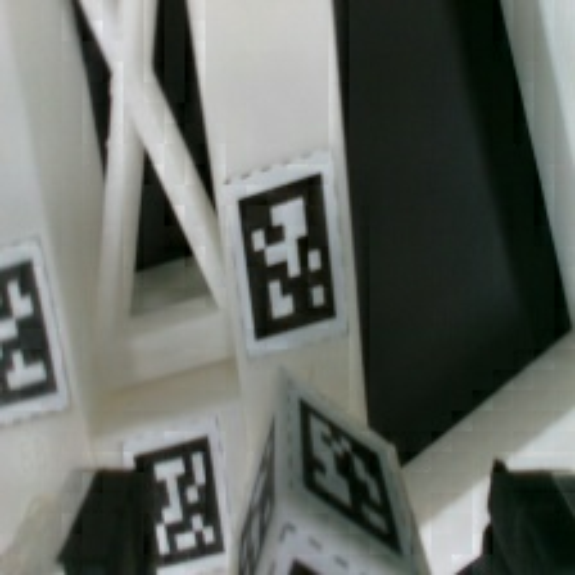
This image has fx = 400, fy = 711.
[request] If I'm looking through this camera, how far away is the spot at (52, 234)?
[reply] Around 9.6 cm.
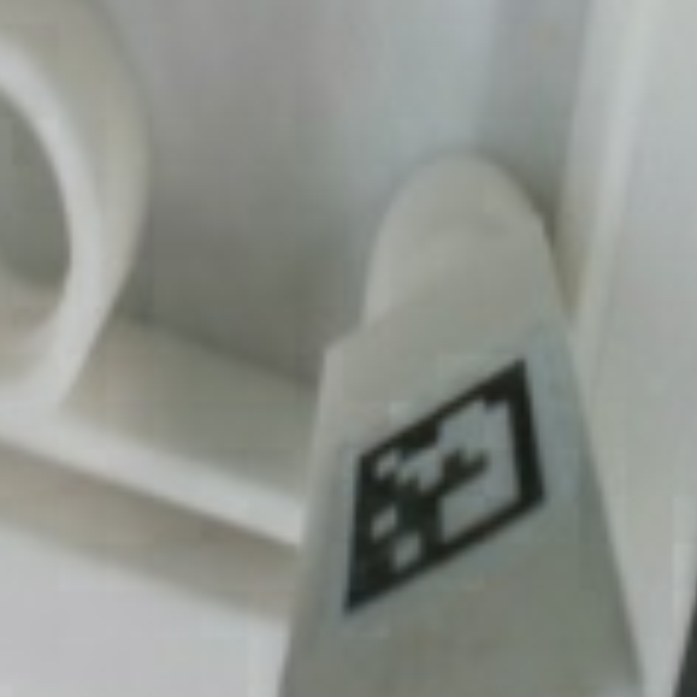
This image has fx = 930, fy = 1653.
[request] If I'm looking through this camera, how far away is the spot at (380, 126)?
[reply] Around 15.1 cm.
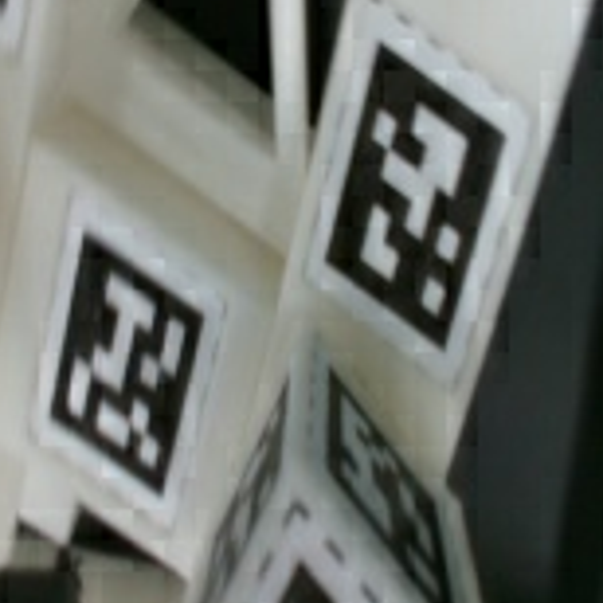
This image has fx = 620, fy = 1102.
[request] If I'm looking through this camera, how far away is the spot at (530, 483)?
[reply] Around 20.3 cm.
